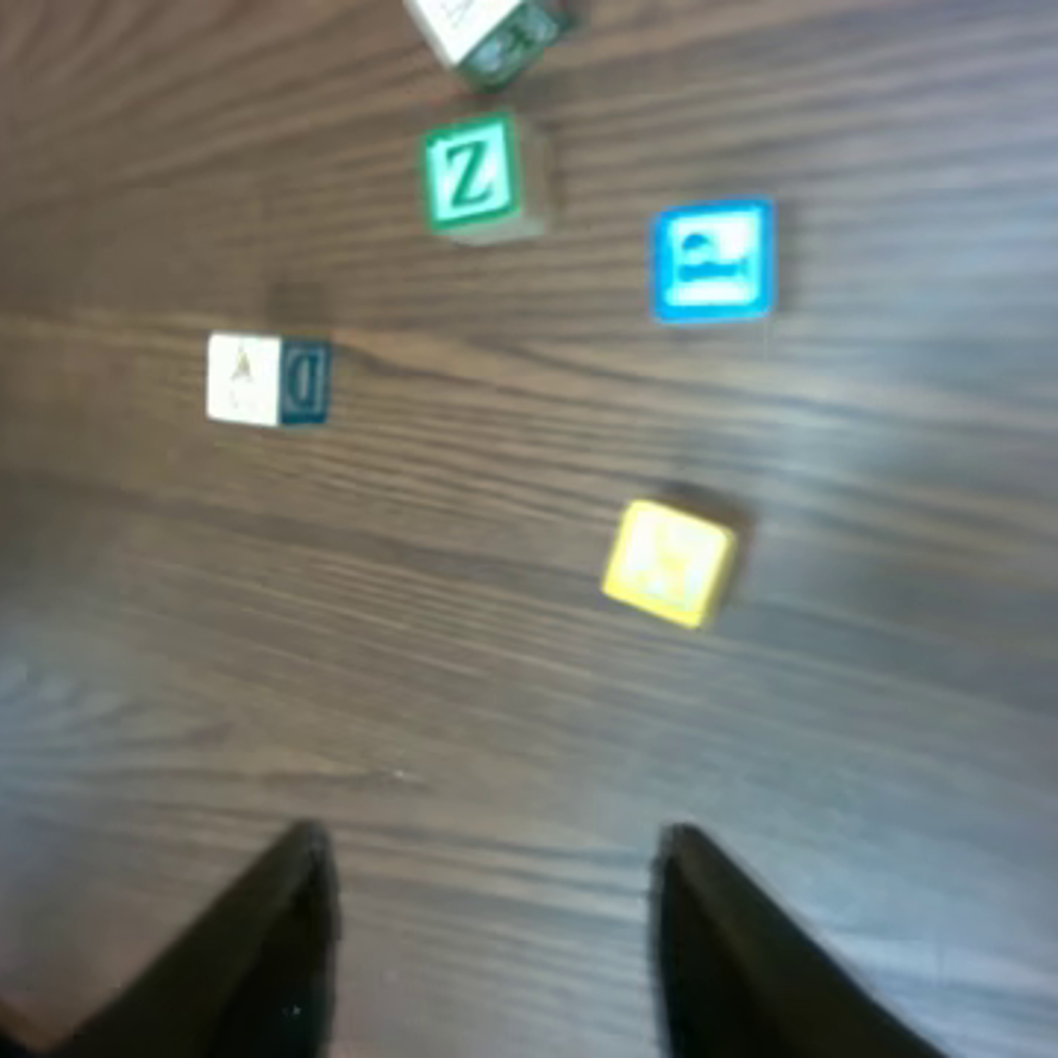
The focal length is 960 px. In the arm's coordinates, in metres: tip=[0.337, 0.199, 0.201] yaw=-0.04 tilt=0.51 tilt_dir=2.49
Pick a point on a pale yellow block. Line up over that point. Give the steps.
Pale yellow block: at (668, 568)
Going straight down, the gripper lands at: (784, 552)
Gap right in the image ≈ -0.028 m
Gap up in the image ≈ -0.002 m
Image right, in the arm's axes = (cos(yaw), sin(yaw)) = (cos(-0.04), sin(-0.04)) = (0.999, -0.040)
Image up, in the arm's axes = (-sin(yaw), cos(yaw)) = (0.040, 0.999)
Move = gap right × image right + gap up × image up = -0.028 × (0.999, -0.040) + (-0.002) × (0.040, 0.999) = (-0.028, -0.001) m
Goal = tip + move = (0.337, 0.199) + (-0.028, -0.001) = (0.309, 0.198) m
Length of the move = √((-0.028)² + (-0.001)²) = 0.028 m
Lined up before the move (within 0.02 m)? 0.028 ≥ 0.02, so no
